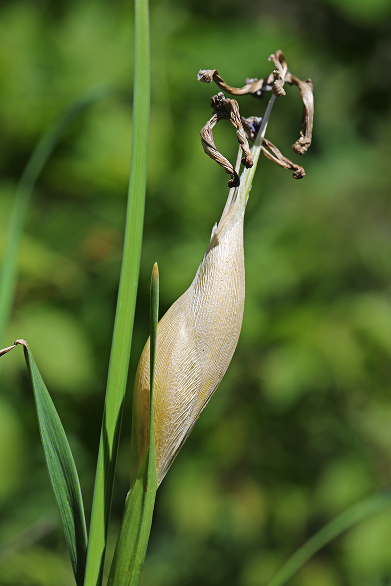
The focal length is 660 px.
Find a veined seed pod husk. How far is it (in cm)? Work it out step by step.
Location: (192, 346)
Endpoints: (133, 480), (244, 196)
Size in pixels = sqrt((244 - 133)^2 + (480 - 196)^2) = 305 px
Physical size: about 5.2 cm
Depth = focal length * physical size / size in pixels = 660 * 5.2 / 305 = 11.3 cm
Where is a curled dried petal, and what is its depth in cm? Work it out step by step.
Location: (235, 120)
Endpoints: (219, 93), (234, 186)
Size in pixels = sqrt((234 - 219)^2 + (186 - 93)^2) = 94 px
Physical size: about 1.6 cm
Depth = focal length * physical size / size in pixels = 660 * 1.6 / 94 = 11.2 cm
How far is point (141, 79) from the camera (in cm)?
11.5
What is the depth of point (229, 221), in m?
0.12
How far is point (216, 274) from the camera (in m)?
0.11
